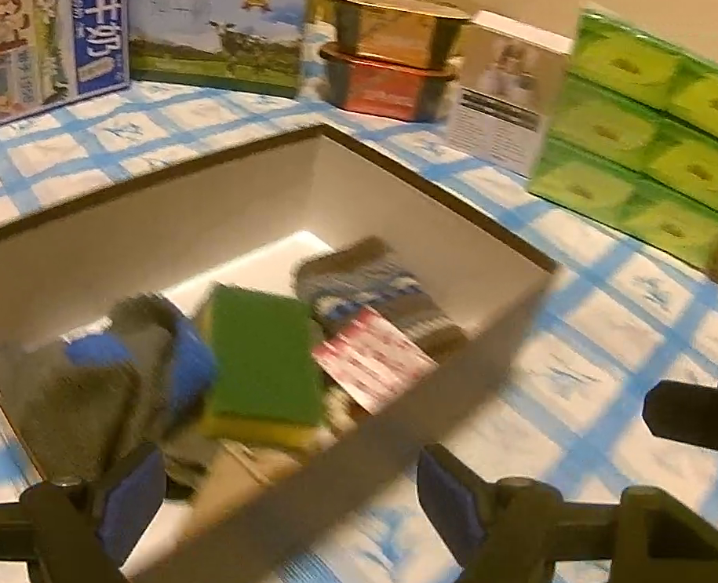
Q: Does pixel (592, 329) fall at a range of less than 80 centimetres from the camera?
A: Yep.
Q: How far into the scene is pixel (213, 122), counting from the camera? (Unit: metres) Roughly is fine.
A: 0.75 metres.
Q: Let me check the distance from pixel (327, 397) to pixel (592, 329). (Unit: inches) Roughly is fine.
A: 12 inches.
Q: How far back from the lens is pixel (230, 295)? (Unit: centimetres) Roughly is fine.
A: 40 centimetres.
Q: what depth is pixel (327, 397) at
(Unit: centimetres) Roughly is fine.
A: 39 centimetres.
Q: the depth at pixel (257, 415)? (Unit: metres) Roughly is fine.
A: 0.34 metres.
